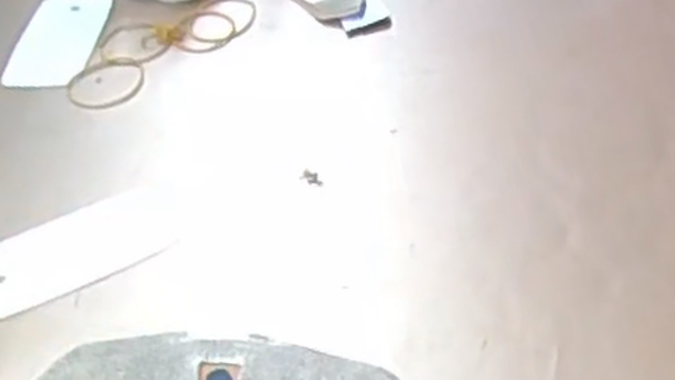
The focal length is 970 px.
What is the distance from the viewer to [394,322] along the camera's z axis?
432mm

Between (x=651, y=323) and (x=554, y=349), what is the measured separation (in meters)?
0.05

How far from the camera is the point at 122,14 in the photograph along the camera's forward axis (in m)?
0.64

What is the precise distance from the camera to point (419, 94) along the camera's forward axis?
0.56m

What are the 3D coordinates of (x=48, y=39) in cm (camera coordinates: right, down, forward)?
(-19.0, -9.9, 62.7)

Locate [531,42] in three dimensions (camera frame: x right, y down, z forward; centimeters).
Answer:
(11.9, -9.1, 59.6)

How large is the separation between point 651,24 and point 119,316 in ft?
1.19

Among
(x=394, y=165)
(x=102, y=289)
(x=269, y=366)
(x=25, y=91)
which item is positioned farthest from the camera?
(x=25, y=91)

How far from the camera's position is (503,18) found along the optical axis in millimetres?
619

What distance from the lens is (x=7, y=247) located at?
488 millimetres

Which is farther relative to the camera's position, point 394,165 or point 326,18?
point 326,18

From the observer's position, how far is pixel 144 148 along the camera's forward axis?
0.54m

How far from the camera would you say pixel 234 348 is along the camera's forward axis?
0.41m

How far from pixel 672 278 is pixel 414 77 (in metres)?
0.20

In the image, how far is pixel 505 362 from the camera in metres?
0.42

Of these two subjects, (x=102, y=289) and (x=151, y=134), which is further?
(x=151, y=134)

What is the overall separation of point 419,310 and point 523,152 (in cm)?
12.4

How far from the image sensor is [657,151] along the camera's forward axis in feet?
1.67

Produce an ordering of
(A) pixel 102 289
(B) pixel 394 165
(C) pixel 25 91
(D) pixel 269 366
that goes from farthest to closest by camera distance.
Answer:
(C) pixel 25 91 > (B) pixel 394 165 > (A) pixel 102 289 > (D) pixel 269 366

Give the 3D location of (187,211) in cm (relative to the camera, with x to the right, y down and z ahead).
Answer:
(-7.7, 1.1, 49.3)

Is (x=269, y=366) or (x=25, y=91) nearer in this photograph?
(x=269, y=366)

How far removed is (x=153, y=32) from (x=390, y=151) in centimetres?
19.2

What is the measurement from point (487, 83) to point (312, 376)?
0.772 feet
